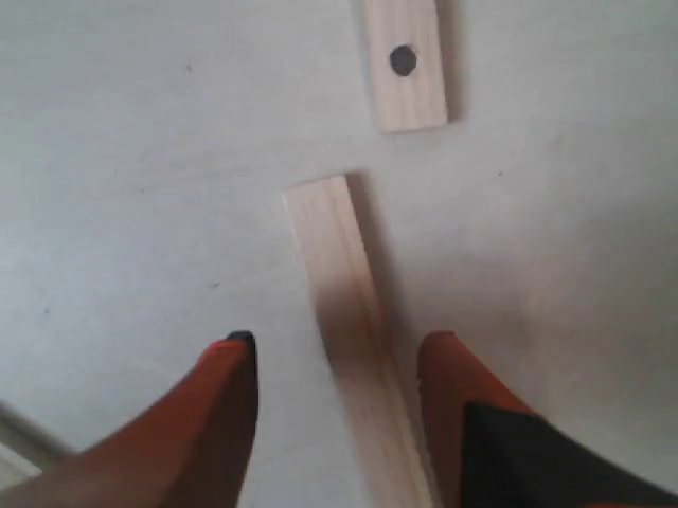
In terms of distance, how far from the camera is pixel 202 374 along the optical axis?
0.09 m

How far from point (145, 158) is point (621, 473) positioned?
12.5cm

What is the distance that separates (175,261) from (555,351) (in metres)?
0.11

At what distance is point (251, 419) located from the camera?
11.1 cm

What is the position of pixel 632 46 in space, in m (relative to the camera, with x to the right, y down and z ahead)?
(0.078, -0.049, 0.139)

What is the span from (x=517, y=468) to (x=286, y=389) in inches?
3.42

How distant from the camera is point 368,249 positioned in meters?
0.14

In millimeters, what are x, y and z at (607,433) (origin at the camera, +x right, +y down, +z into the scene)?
(75, 56, 146)

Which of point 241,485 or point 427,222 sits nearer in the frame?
point 241,485

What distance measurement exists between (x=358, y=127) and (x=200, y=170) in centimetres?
4.4

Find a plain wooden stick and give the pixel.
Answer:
(344,318)

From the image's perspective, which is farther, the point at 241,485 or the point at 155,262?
the point at 155,262

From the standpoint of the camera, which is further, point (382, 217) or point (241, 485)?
point (382, 217)

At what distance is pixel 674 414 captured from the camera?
0.15 metres

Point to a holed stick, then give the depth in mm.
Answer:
(405, 64), 129 mm

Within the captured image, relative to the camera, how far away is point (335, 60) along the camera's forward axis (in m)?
0.14

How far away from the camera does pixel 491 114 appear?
140 millimetres

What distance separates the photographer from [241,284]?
0.14 metres

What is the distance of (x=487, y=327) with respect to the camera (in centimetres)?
14.4
